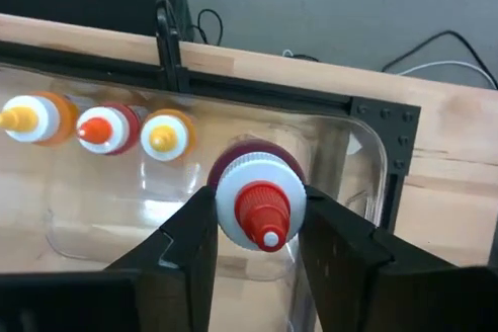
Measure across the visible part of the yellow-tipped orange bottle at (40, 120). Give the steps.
Actual size ≈ 3.2 cm
Endpoints: (37, 143), (45, 92)
Size in pixels = √((45 − 37)² + (143 − 92)²) = 52 px
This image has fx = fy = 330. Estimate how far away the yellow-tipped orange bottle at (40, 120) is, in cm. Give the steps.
Depth = focal length × actual size ÷ size in pixels = 330 × 3.2 ÷ 52 = 20.3 cm
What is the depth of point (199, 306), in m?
0.07
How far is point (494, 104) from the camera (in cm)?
30.2
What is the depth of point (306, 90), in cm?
27.5
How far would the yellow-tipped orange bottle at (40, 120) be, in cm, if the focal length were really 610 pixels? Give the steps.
Depth = focal length × actual size ÷ size in pixels = 610 × 3.2 ÷ 52 = 37.5 cm
